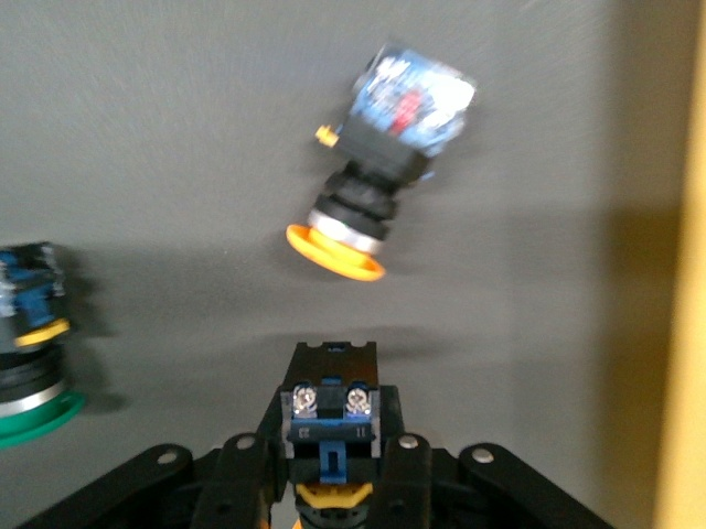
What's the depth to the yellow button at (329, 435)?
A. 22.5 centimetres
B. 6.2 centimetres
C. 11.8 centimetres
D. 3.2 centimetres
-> C
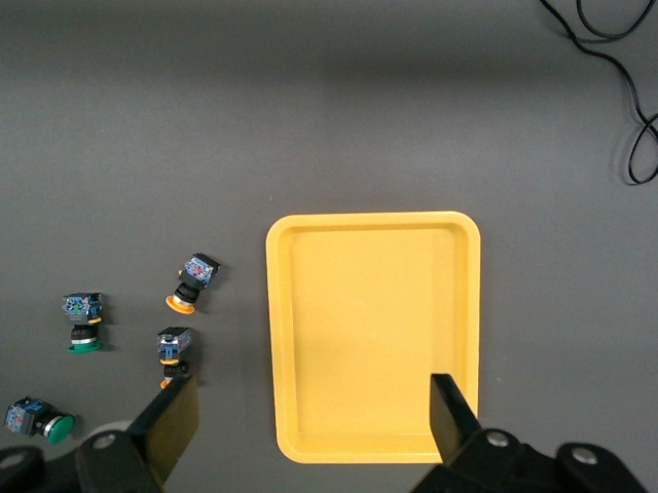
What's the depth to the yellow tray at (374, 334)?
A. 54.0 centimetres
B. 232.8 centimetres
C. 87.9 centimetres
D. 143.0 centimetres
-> A
